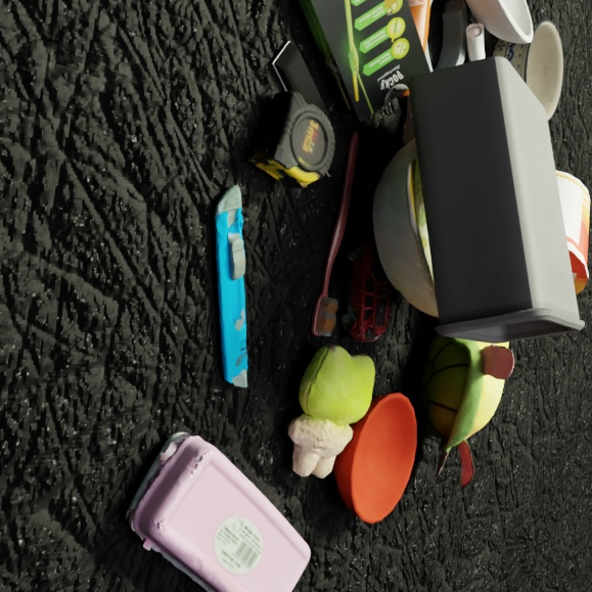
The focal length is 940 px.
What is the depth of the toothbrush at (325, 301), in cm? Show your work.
Opposite edges: (356, 131), (321, 337)
Actual size across the view ≈ 18.3 cm
Size in the image = √((356 − 321)² + (337 − 131)²) = 209 px
Depth = focal length × actual size / size in the image = 940 × 18.3 / 209 = 82.3 cm
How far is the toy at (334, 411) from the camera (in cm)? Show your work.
Opposite edges: (345, 349), (302, 477)
Actual size across the view ≈ 11.7 cm
Size in the image = √((345 − 302)² + (477 − 349)²) = 135 px
Depth = focal length × actual size / size in the image = 940 × 11.7 / 135 = 81.5 cm
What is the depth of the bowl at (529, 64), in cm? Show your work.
Opposite edges: (496, 40), (556, 109)
Actual size across the view ≈ 10.3 cm
Size in the image = √((556 − 496)² + (109 − 40)²) = 91 px
Depth = focal length × actual size / size in the image = 940 × 10.3 / 91 = 106.4 cm
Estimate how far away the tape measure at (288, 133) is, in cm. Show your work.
Opposite edges: (301, 94), (274, 179)
Actual size across the view ≈ 7.0 cm
Size in the image = √((301 − 274)² + (179 − 94)²) = 89 px
Depth = focal length × actual size / size in the image = 940 × 7.0 / 89 = 73.9 cm
